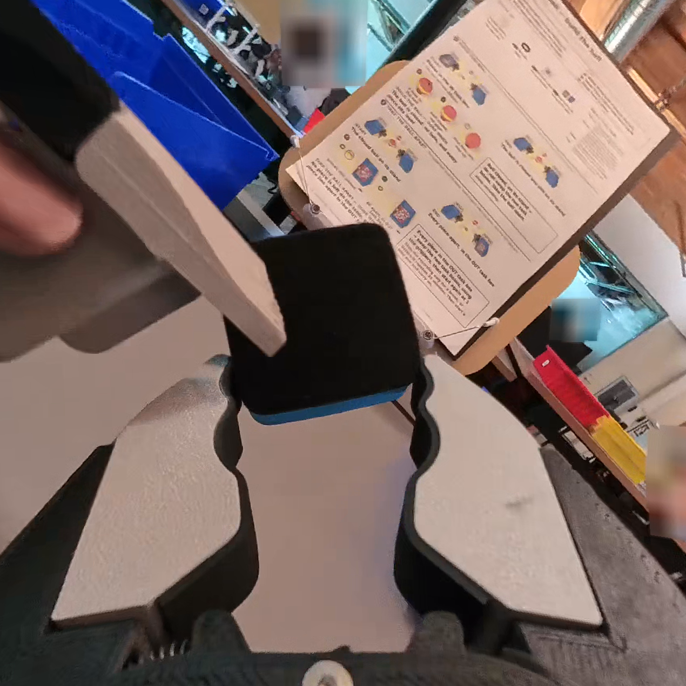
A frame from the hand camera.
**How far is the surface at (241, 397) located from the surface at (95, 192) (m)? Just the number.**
0.056

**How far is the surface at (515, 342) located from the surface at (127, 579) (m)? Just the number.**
2.322

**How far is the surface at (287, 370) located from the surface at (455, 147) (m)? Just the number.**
0.514

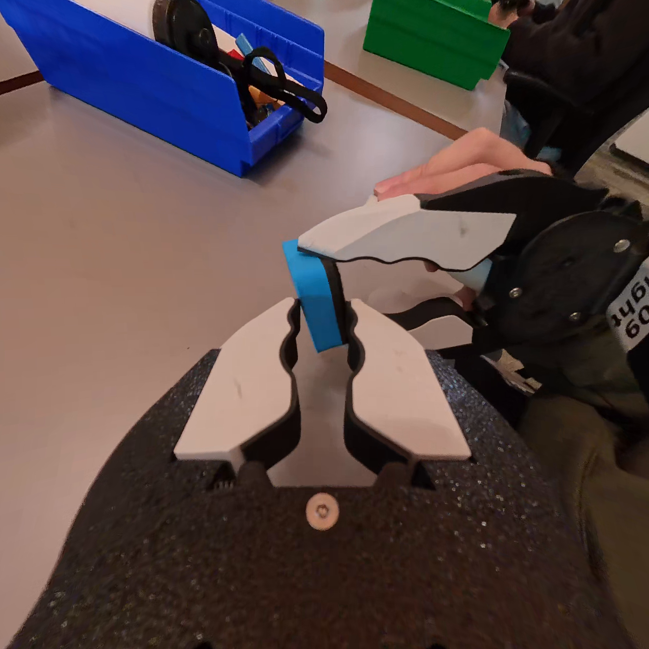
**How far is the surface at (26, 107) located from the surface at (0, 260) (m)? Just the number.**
0.223

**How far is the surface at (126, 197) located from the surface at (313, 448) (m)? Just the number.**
0.308

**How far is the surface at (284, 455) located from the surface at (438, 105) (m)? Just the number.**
0.701

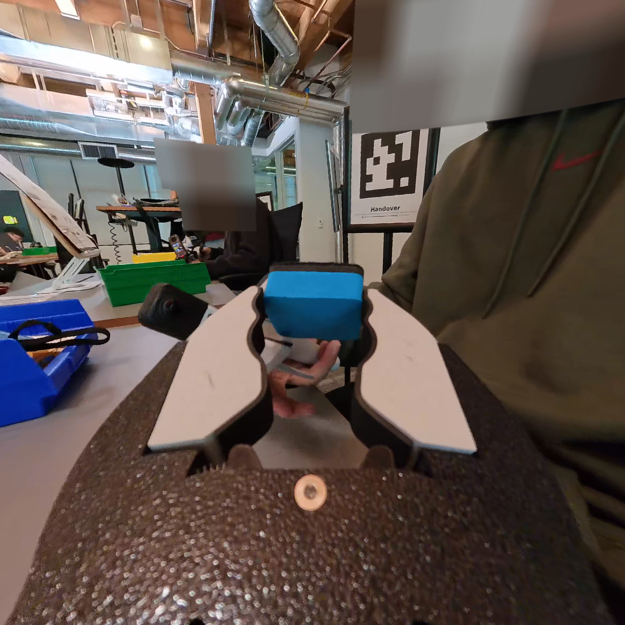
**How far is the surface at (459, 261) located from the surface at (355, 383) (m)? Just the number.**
0.347

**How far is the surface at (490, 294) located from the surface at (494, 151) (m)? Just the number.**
0.183

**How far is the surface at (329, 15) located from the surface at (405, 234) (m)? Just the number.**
2.187

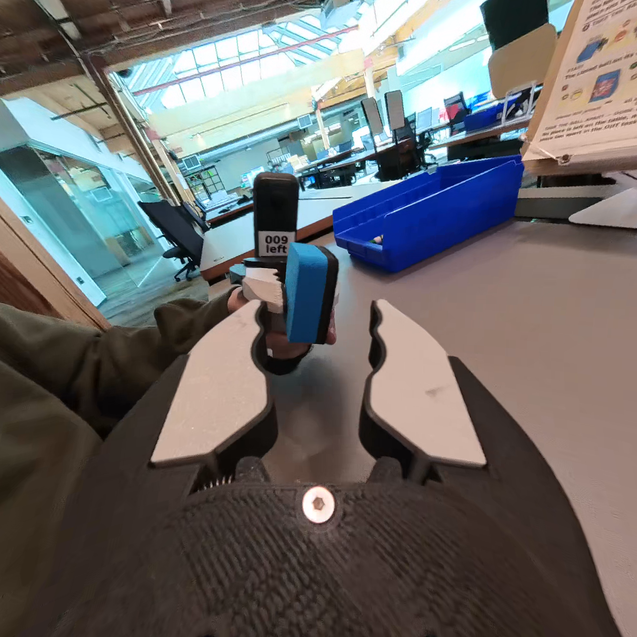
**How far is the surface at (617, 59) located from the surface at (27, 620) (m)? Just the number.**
0.698

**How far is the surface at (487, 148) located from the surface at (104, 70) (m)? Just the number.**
5.042

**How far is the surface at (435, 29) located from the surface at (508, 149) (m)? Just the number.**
5.422

